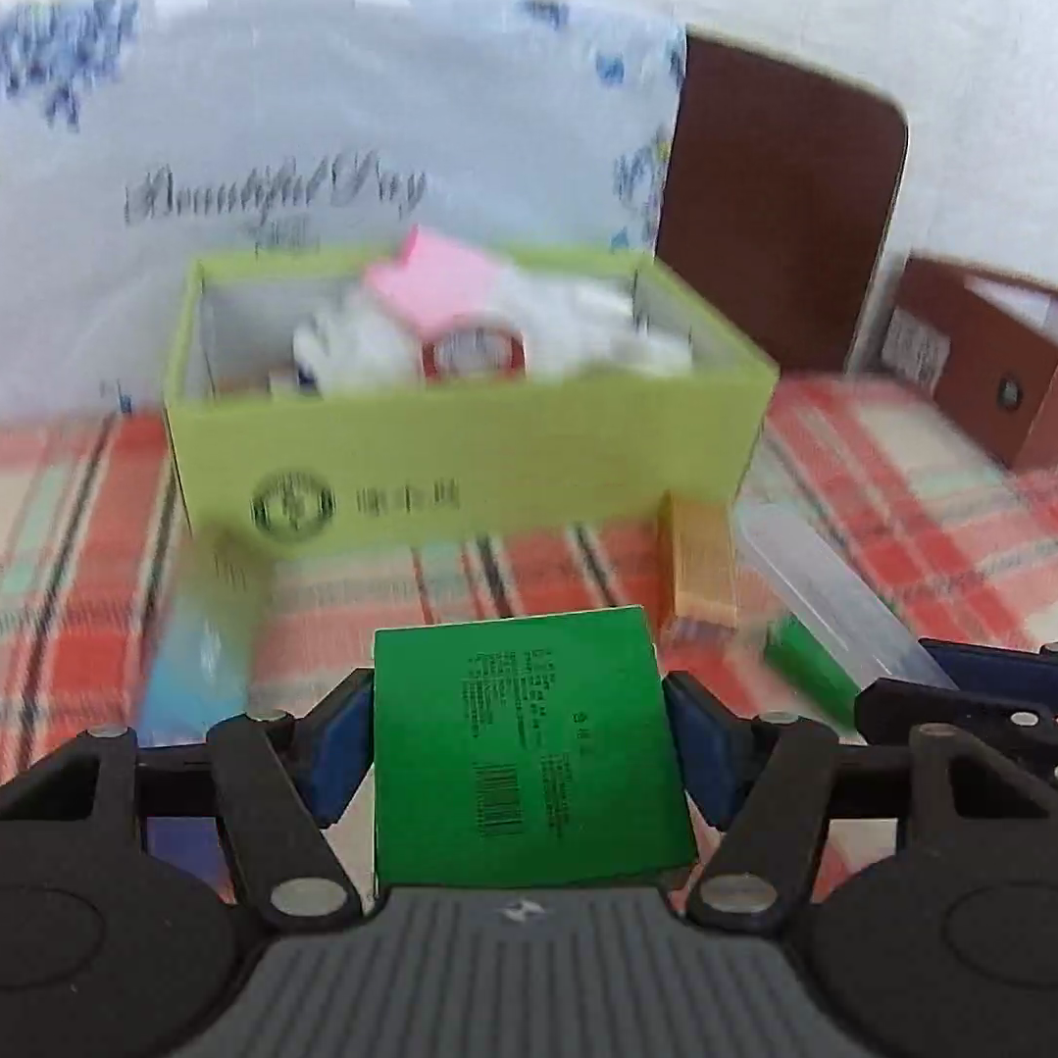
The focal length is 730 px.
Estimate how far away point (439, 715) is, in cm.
13.6
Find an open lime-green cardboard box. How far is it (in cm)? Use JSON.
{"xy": [464, 452], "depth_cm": 31.1}
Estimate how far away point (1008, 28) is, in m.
0.43
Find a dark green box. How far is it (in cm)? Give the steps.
Position in the image: (528, 746)
Endpoints: (373, 763), (673, 741)
Size in the image = √((673 − 373)² + (763 − 741)²) = 301 px
True size ≈ 5.6 cm
Distance = focal length × true size ÷ size in the image = 730 × 5.6 ÷ 301 = 13.6 cm
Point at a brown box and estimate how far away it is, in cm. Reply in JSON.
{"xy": [1032, 364], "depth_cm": 43.9}
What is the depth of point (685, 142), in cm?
41.9
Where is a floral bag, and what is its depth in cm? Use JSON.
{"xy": [277, 168], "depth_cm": 35.8}
